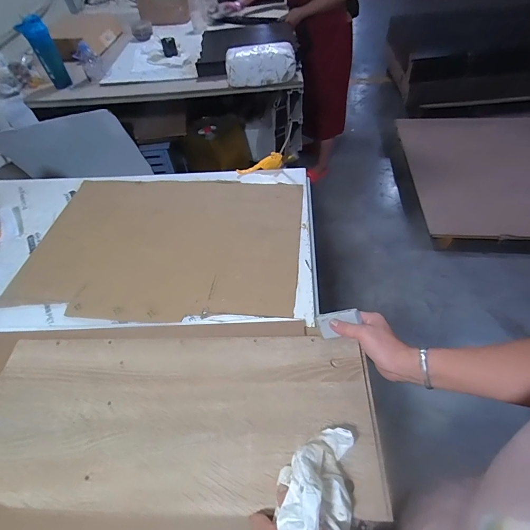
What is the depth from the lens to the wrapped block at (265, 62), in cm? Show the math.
Edge pixels: (225, 69), (296, 61)
Real span across the line of sight ~ 26.1 cm
Span in the image = sqrt((296 - 225)**2 + (69 - 61)**2) = 71 px
Focal length ~ 310 px
Distance from the camera = focal length * real span / span in the image = 310 * 26.1 / 71 = 114.0 cm
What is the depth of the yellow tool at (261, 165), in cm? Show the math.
Edge pixels: (236, 170), (283, 162)
Real span across the line of sight ~ 13.2 cm
Span in the image = sqrt((283 - 236)**2 + (170 - 162)**2) = 48 px
Distance from the camera = focal length * real span / span in the image = 310 * 13.2 / 48 = 85.2 cm
